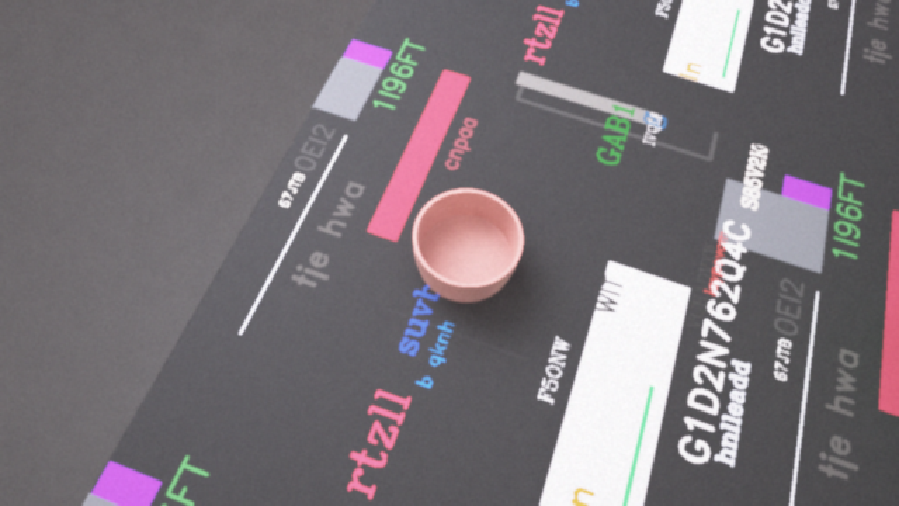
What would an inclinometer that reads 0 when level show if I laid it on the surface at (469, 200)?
87°
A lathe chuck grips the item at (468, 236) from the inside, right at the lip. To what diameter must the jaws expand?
4.8 centimetres
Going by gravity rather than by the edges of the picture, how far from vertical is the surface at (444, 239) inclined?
90°
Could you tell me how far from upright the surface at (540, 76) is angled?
90°
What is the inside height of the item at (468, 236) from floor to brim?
2.0 centimetres
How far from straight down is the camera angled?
26°
